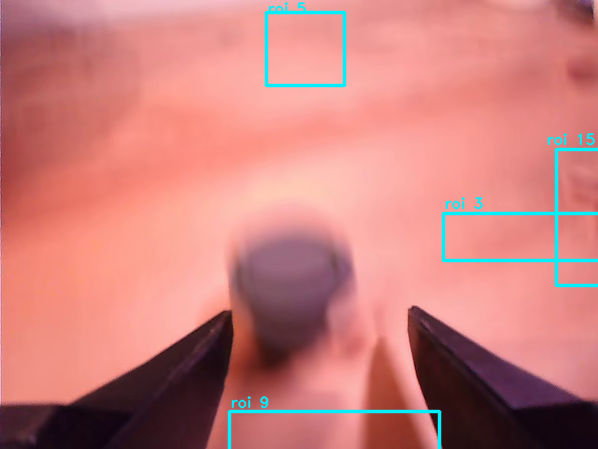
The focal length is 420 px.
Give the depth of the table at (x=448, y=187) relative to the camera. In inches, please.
8.5 inches.
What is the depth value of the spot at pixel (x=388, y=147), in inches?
9.5 inches.
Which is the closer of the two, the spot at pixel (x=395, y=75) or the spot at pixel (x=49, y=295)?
The spot at pixel (x=49, y=295).
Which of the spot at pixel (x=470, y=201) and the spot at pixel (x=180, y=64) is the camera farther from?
The spot at pixel (x=180, y=64).
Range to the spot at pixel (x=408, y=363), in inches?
5.7 inches.
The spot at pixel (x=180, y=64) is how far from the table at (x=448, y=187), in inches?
8.7 inches.
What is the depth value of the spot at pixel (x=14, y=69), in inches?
12.2 inches.
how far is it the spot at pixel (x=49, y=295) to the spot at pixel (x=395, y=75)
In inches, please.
10.3 inches.
